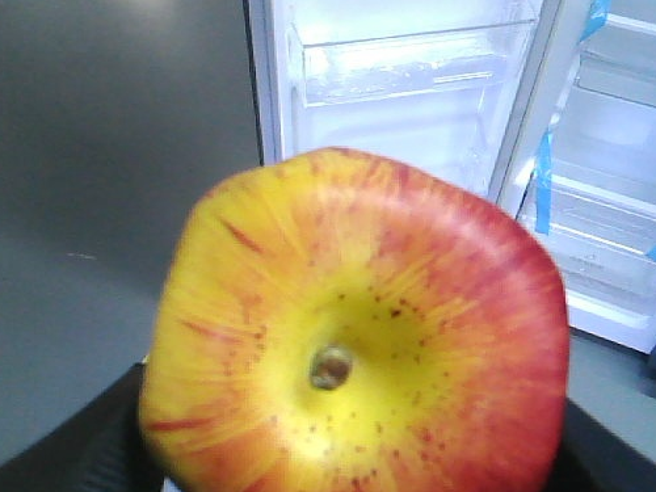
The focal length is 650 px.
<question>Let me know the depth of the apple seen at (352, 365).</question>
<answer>101 millimeters.</answer>
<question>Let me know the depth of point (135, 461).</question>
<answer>82 millimeters.</answer>
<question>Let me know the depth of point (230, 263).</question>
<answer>97 millimeters.</answer>
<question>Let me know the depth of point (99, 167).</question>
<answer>1660 millimeters.</answer>
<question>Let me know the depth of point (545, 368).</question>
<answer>95 millimeters.</answer>
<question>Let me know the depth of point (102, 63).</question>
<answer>1940 millimeters.</answer>
